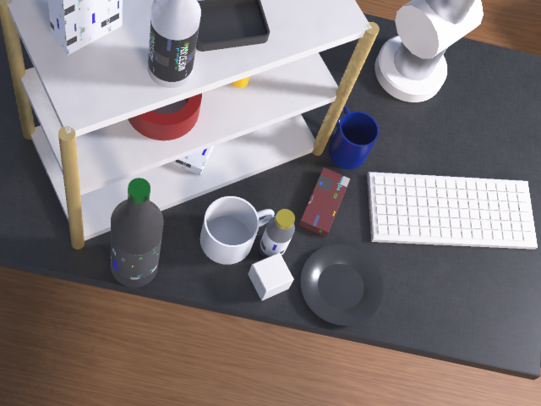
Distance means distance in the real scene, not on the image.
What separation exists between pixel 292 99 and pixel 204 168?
0.222 metres

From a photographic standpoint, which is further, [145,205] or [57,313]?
[57,313]

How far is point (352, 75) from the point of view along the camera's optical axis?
1.342 meters

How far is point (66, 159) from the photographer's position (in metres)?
1.147

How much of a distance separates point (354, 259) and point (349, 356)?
0.936m

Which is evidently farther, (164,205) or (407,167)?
(407,167)

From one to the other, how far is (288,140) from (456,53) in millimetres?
411

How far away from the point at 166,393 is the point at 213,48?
129.2 cm

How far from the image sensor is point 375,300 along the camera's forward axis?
147.3 centimetres

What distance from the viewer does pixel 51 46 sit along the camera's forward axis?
1.152 m

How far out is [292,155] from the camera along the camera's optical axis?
5.105 ft

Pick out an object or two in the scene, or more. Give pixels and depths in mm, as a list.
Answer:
- mug (231, 229): 1493 mm
- bottle (277, 233): 1396 mm

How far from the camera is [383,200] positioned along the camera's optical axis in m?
1.547

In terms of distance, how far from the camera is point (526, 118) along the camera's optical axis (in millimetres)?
1689

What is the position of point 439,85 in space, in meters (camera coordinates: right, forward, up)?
(0.315, 1.646, 0.220)

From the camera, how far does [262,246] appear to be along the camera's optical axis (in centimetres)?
146.6

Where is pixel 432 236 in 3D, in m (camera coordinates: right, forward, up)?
(0.282, 1.535, -0.058)
